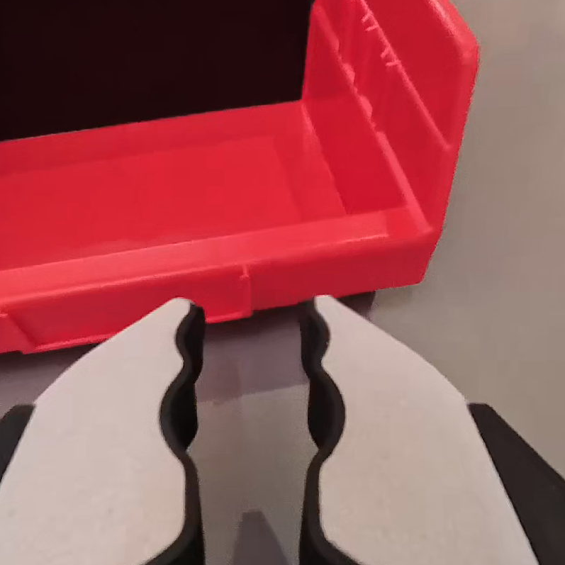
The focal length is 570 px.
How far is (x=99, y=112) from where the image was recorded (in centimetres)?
29.9

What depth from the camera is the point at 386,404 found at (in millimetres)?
93

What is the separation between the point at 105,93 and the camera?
0.955 ft

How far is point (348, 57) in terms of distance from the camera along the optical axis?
243 millimetres

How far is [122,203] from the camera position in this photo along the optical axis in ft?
0.88

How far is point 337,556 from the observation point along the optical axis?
0.217 ft

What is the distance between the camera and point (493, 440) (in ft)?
0.28

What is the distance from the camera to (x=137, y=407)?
90 mm

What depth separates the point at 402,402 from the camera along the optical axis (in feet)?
0.30
